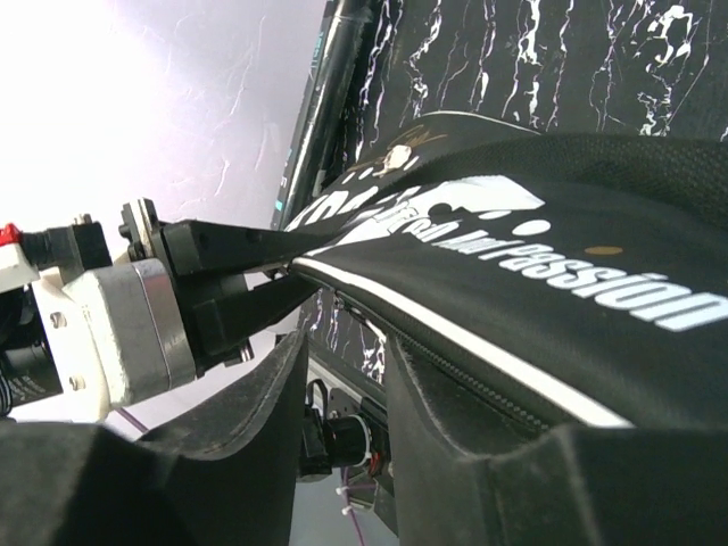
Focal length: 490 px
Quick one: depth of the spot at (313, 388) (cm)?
77cm
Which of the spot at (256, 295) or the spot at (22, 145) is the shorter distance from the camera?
the spot at (256, 295)
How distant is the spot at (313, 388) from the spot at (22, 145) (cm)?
53cm
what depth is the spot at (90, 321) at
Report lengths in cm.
14cm
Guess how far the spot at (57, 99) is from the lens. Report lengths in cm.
65cm
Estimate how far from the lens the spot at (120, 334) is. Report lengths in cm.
14cm
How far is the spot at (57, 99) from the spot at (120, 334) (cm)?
67cm
